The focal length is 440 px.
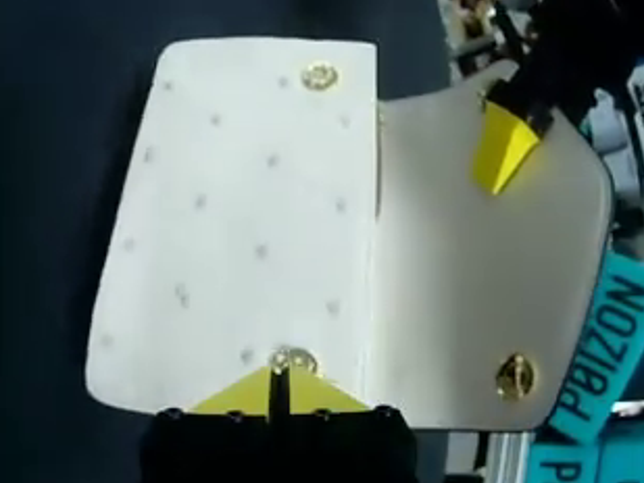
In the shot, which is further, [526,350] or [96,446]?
[96,446]

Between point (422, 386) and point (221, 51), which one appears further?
point (221, 51)

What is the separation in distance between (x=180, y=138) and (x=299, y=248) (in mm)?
88

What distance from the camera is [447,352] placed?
0.653 ft

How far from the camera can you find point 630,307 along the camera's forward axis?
0.665m

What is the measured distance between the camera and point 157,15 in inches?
11.16

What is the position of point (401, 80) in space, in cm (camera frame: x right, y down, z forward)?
(10.3, -20.2, 52.7)

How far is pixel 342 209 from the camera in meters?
0.194

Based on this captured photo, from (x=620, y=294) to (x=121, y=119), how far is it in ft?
2.716

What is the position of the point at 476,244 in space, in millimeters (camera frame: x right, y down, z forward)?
(74, 2, 203)

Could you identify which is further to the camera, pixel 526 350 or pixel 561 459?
pixel 561 459

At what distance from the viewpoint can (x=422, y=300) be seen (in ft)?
0.702

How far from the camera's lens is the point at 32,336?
0.202 m

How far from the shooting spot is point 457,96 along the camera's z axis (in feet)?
0.743

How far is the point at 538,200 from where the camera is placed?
18.6 cm

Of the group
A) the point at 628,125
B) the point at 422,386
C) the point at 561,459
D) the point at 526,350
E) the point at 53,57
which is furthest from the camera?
the point at 628,125

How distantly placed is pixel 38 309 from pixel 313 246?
158mm

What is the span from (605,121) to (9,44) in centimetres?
288.1

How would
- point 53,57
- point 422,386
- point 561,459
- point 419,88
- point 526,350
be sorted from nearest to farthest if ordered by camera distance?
point 526,350, point 422,386, point 53,57, point 419,88, point 561,459

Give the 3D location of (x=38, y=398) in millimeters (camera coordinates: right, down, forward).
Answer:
(-154, 92, 199)

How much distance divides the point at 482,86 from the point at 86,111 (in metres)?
0.236

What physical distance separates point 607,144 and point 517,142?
2.680m

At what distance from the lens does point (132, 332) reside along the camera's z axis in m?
0.183
